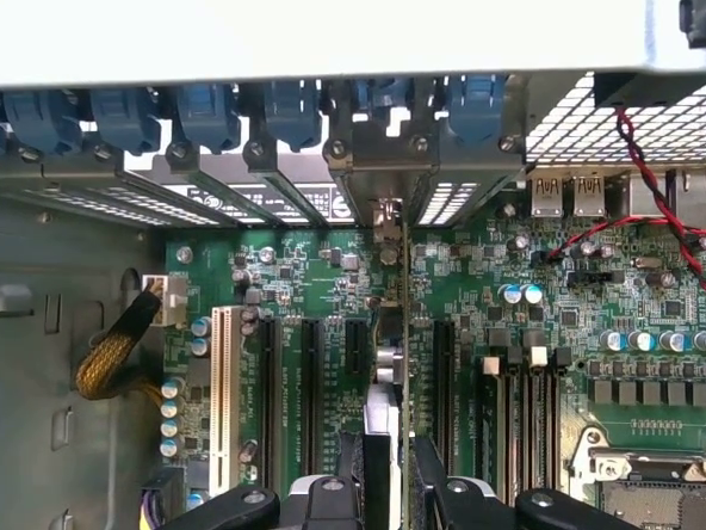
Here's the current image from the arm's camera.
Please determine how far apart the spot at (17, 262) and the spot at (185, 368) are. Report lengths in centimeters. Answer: 9.6
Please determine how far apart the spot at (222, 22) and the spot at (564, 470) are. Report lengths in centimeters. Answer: 22.4
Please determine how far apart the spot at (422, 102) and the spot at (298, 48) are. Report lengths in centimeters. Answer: 4.7
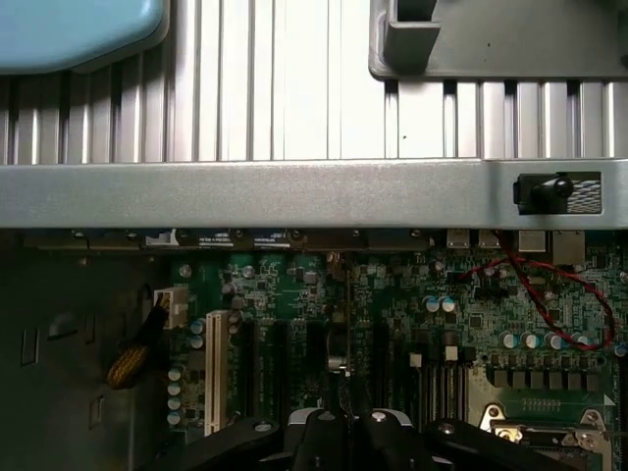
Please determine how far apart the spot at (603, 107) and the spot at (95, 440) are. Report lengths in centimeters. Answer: 35.8
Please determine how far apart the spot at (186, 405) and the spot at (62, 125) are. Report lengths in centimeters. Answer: 22.1
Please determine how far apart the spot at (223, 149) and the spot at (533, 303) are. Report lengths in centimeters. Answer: 22.4
